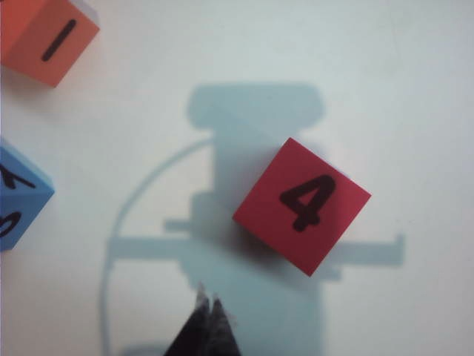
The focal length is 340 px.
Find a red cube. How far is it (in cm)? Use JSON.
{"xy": [301, 204], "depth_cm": 16.9}
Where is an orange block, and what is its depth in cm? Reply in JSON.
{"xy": [47, 33], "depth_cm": 19.2}
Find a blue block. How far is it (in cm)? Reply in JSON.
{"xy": [27, 189], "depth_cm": 20.6}
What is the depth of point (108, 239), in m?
0.226
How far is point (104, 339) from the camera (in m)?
0.226
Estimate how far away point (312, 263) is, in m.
0.169
